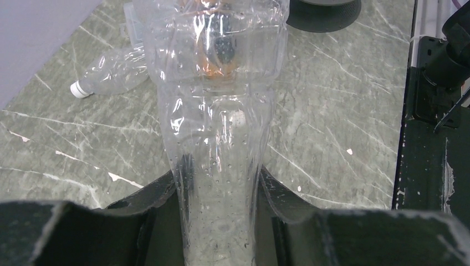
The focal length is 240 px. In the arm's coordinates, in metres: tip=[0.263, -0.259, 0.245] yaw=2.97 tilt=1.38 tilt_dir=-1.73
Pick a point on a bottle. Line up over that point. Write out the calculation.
Bottle: at (116, 72)
Where the gripper would land: (241, 220)
Error right in the image ≈ -0.252 m
Error up in the image ≈ 0.283 m
Image right, in the arm's axes = (cos(yaw), sin(yaw)) = (cos(2.97), sin(2.97)) = (-0.985, 0.171)
Image up, in the arm's axes = (-sin(yaw), cos(yaw)) = (-0.171, -0.985)
Move = error right × image right + error up × image up = -0.252 × (-0.985, 0.171) + 0.283 × (-0.171, -0.985) = (0.200, -0.322) m
Target = tip + move = (0.263, -0.259) + (0.200, -0.322) = (0.463, -0.581) m
Distance to move = √(0.200² + (-0.322)²) = 0.379 m
Lined up before the move (within 0.02 m)? 0.379 ≥ 0.02, so no
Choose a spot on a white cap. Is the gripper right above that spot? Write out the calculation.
White cap: at (78, 93)
Where the gripper would land: (241, 220)
Error right in the image ≈ -0.302 m
Error up in the image ≈ 0.219 m
Image right, in the arm's axes = (cos(yaw), sin(yaw)) = (cos(2.97), sin(2.97)) = (-0.985, 0.171)
Image up, in the arm's axes = (-sin(yaw), cos(yaw)) = (-0.171, -0.985)
Move = error right × image right + error up × image up = -0.302 × (-0.985, 0.171) + 0.219 × (-0.171, -0.985) = (0.260, -0.267) m
Target = tip + move = (0.263, -0.259) + (0.260, -0.267) = (0.523, -0.526) m
Distance to move = √(0.260² + (-0.267)²) = 0.373 m
Lined up (within 0.02 m)? 0.373 ≥ 0.02, so no
